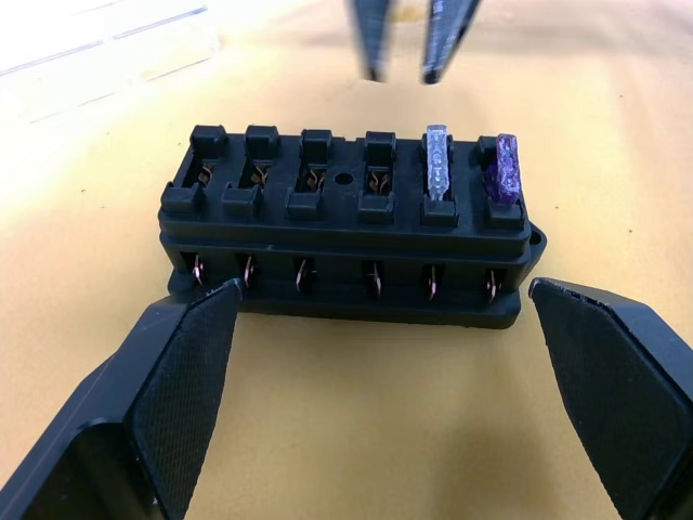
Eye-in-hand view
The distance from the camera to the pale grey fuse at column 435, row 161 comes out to 4.1 inches.
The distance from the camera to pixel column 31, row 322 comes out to 4.8 inches.
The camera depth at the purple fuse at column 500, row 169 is 4.1 inches.
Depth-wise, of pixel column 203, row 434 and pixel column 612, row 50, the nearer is pixel column 203, row 434.
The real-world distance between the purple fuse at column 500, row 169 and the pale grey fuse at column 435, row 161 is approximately 0.6 inches.
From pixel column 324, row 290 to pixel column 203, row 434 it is 2.0 inches.
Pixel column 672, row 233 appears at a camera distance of 5.1 inches.
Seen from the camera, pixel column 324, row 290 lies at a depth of 4.5 inches.
